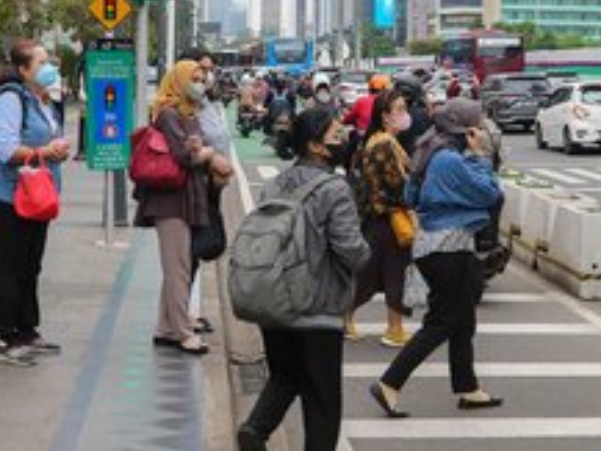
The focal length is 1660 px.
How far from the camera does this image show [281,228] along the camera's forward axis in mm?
6677

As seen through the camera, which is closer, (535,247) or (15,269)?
(15,269)

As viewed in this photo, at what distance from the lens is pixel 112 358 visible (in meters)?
9.84

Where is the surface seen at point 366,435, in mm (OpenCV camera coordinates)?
(335, 1059, 8429)

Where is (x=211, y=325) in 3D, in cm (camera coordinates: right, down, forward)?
(-59, 67, 1117)

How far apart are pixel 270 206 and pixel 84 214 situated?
12.7m

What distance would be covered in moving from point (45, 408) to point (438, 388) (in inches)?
96.4

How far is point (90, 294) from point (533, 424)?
4776mm

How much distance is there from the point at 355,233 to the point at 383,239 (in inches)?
164

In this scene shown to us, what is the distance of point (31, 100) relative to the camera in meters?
9.33

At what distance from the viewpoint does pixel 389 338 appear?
11.2 m

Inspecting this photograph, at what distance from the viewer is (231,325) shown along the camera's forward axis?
38.7 feet

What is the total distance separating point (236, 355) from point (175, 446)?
119 inches

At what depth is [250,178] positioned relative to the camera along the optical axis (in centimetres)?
2709

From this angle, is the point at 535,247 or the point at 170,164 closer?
the point at 170,164

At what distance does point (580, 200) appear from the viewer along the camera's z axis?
14.7 meters

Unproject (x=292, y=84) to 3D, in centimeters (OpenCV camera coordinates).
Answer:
(-18, -314, 3686)

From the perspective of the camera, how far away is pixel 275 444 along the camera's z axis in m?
8.26

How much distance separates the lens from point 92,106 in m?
15.3

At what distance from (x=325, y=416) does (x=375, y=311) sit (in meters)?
6.24
